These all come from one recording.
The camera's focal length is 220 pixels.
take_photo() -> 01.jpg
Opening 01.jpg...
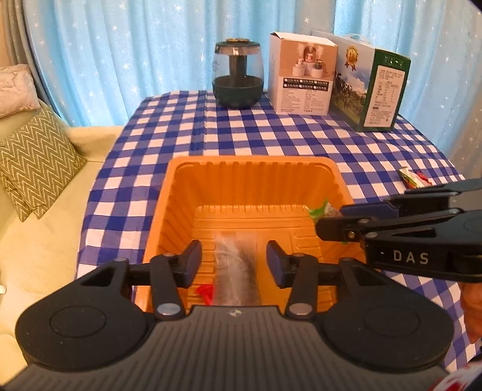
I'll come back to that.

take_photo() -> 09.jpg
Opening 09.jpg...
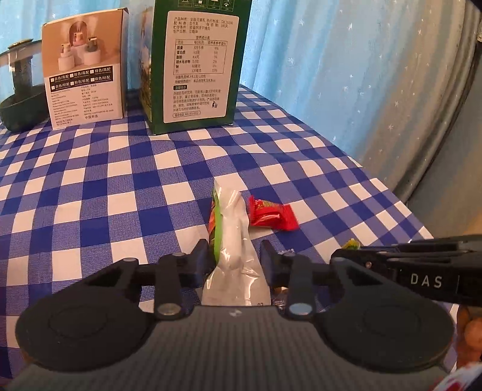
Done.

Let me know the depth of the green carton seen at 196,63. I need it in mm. 247 millimeters
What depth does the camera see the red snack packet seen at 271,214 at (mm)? 193 millimeters
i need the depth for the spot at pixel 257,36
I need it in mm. 485 millimeters
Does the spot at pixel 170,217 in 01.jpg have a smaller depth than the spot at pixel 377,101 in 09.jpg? yes
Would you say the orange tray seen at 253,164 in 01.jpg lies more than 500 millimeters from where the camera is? no
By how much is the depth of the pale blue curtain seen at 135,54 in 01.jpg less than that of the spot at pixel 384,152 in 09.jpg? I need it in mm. 179 millimeters
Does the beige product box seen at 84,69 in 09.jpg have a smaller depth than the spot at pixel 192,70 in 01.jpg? yes
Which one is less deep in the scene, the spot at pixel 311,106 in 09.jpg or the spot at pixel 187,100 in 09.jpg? the spot at pixel 187,100 in 09.jpg
